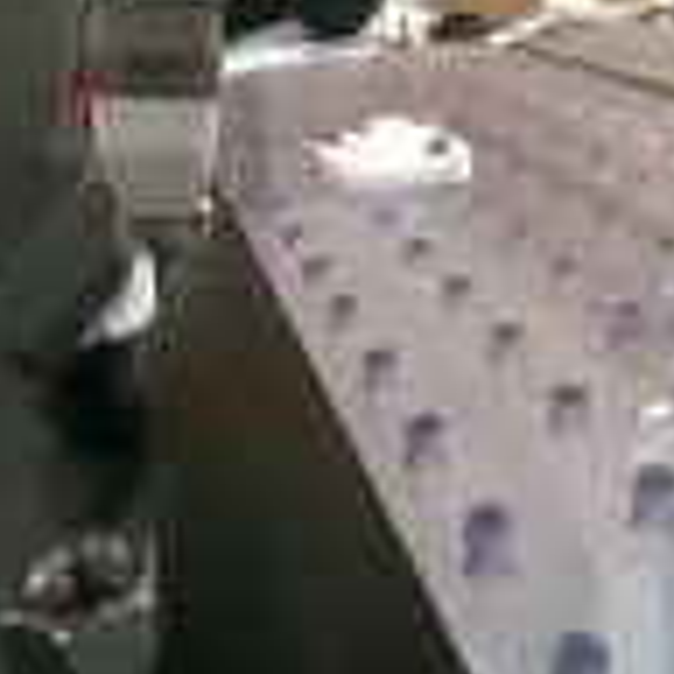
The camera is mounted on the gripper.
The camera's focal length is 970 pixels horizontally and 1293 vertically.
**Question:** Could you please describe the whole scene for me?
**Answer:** The right side shows a pale, translucent-looking surface with rows of dark purplish spots, and a white object sits on it towards the back. On the left are dark parts that seem to belong to the gripper, with a metallic hexagonal nut in the lower corner and a pale block with dark markings near the top. The image is quite blurry, so finer details are hard to make out.

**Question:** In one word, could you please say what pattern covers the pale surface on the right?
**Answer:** Dots

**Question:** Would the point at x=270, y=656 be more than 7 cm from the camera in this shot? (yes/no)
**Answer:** yes

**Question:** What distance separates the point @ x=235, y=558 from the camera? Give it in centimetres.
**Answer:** roughly 11.6 cm

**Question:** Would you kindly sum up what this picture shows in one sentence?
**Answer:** It is a blurry close-up of dark mechanical parts, including a metallic nut, beside a pale surface with rows of purplish spots and a white object resting on it.

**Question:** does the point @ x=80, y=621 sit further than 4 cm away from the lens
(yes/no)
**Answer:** yes

